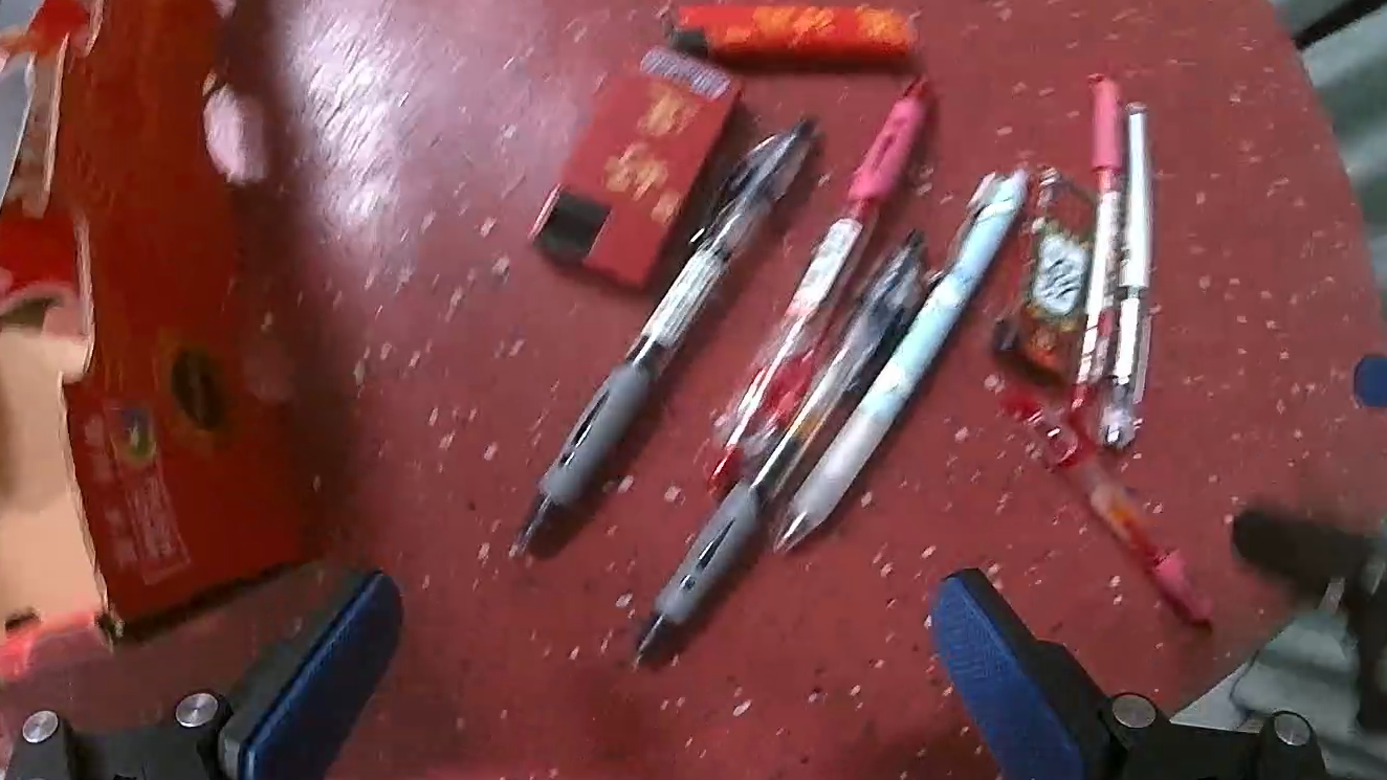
The pale blue pen located at (x=911, y=341) would fall on which page of a book spread, left or right, if the image is printed mirrored? Answer in JSON.
Answer:
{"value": "left"}
Scanning the photo from the right edge inward, does the pink-capped pen located at (x=827, y=257) show up later than the small patterned packet located at (x=1048, y=290)? Answer in JSON.
Answer:
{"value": "yes"}
Imagine wiping the image blank with a sideways stroke beginning at the left border. Does the small patterned packet located at (x=1048, y=290) vanish ahead of the centre point? Answer in JSON.
Answer:
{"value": "no"}
Using pixel coordinates with the origin at the top-left corner, does the grey-grip pen located at (x=660, y=341) have a larger x value than the pale blue pen located at (x=911, y=341)? Answer in JSON.
Answer:
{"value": "no"}
